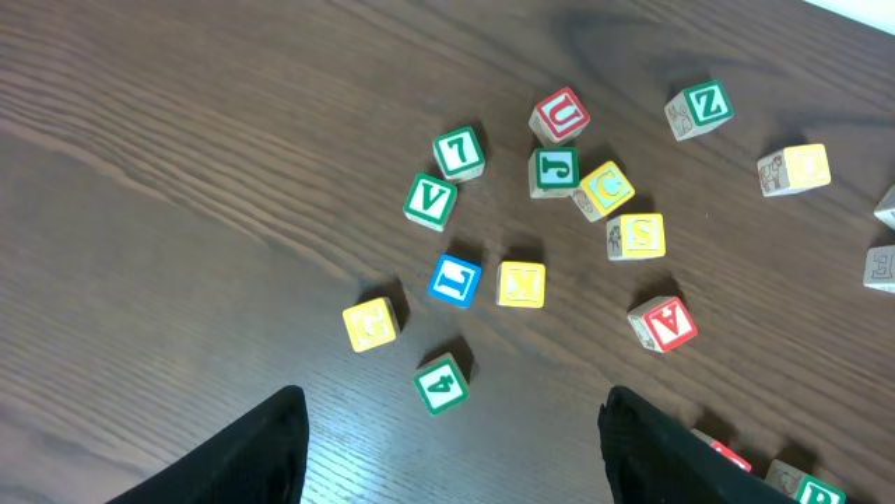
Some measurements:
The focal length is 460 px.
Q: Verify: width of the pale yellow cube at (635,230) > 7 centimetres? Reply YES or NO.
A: NO
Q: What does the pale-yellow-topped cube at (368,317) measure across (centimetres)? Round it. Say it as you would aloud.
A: three centimetres
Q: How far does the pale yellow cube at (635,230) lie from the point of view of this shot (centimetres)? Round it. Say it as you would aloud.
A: thirty-two centimetres
